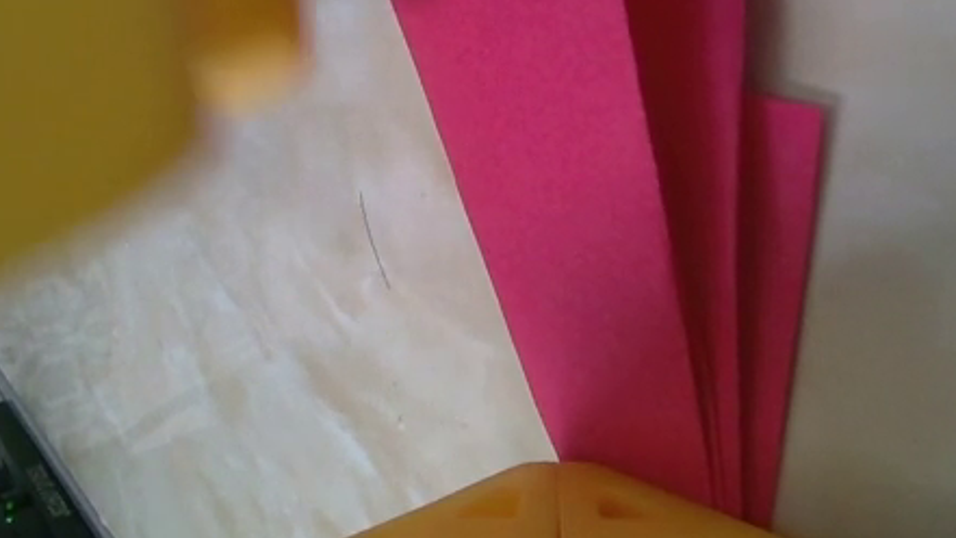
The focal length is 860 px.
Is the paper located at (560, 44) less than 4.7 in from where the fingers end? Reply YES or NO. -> YES
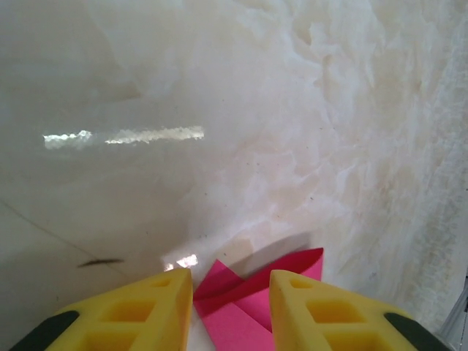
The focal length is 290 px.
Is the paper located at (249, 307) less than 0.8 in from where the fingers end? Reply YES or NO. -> NO
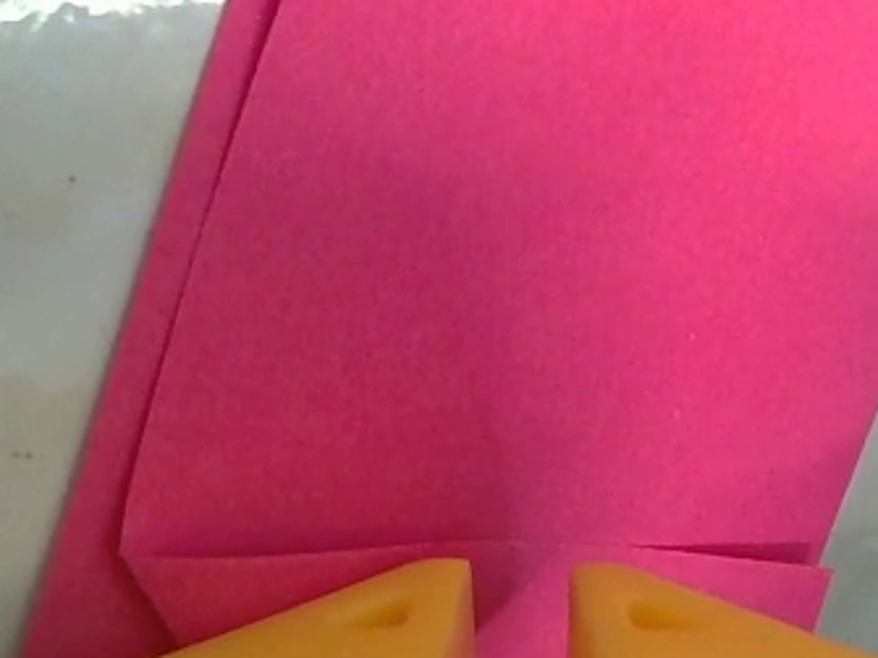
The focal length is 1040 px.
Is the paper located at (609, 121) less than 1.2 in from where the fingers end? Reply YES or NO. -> NO
